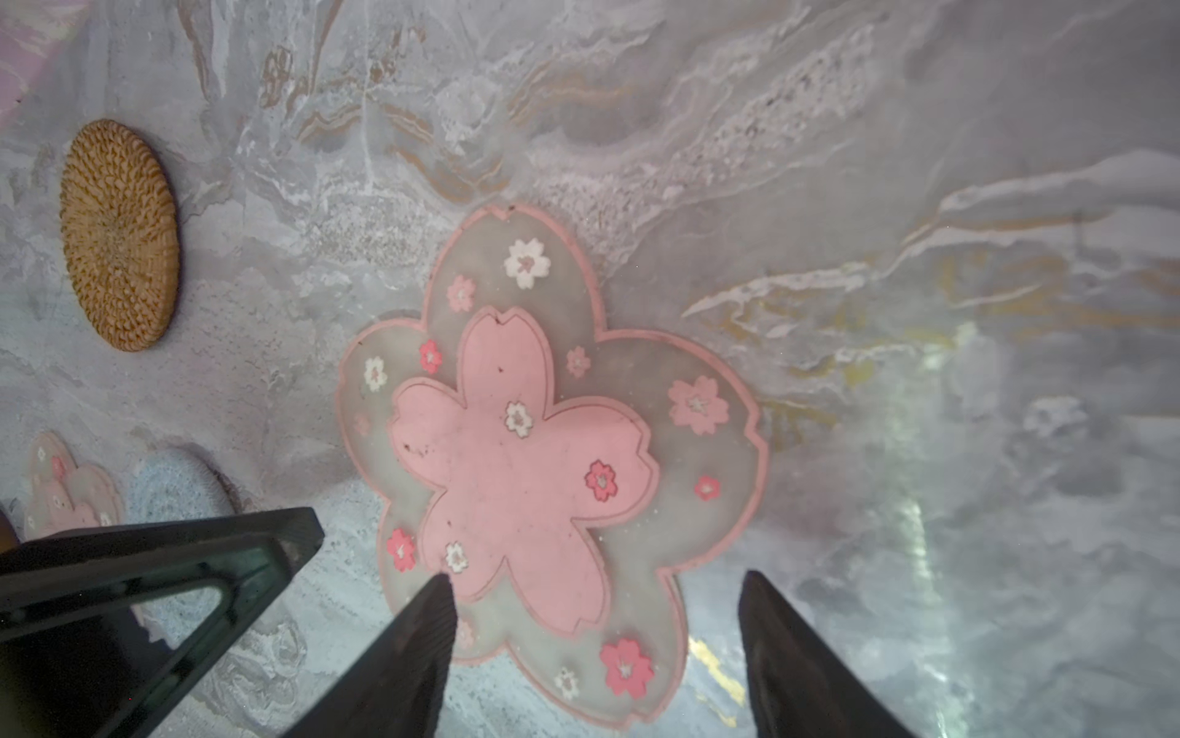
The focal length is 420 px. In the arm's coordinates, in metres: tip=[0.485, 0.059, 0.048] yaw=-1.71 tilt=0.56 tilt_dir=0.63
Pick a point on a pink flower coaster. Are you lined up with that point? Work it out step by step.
Pink flower coaster: at (559, 447)
Spot straight below the gripper: (629, 535)
Gap right in the picture ~ -0.023 m
Gap up in the picture ~ 0.022 m
Picture right, in the arm's axes = (cos(yaw), sin(yaw)) = (cos(-1.71), sin(-1.71)) = (-0.139, -0.990)
Picture up, in the arm's axes = (-sin(yaw), cos(yaw)) = (0.990, -0.139)
Move = gap right * picture right + gap up * picture up = -0.023 * (-0.139, -0.990) + 0.022 * (0.990, -0.139) = (0.025, 0.020) m
Target = tip + move = (0.485, 0.059) + (0.025, 0.020) = (0.510, 0.079) m
Distance to move = sqrt(0.025**2 + 0.020**2) = 0.032 m
Lined up (within 0.02 m)? 0.032 >= 0.02, so no
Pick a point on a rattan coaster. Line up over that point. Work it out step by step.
Rattan coaster: at (117, 198)
Spot straight below the gripper: (629, 535)
Gap right in the picture ~ -0.264 m
Gap up in the picture ~ 0.116 m
Picture right, in the arm's axes = (cos(yaw), sin(yaw)) = (cos(-1.71), sin(-1.71)) = (-0.139, -0.990)
Picture up, in the arm's axes = (-sin(yaw), cos(yaw)) = (0.990, -0.139)
Move = gap right * picture right + gap up * picture up = -0.264 * (-0.139, -0.990) + 0.116 * (0.990, -0.139) = (0.152, 0.245) m
Target = tip + move = (0.485, 0.059) + (0.152, 0.245) = (0.637, 0.304) m
Distance to move = sqrt(0.152**2 + 0.245**2) = 0.288 m
Lined up already (within 0.02 m)? 0.288 >= 0.02, so no
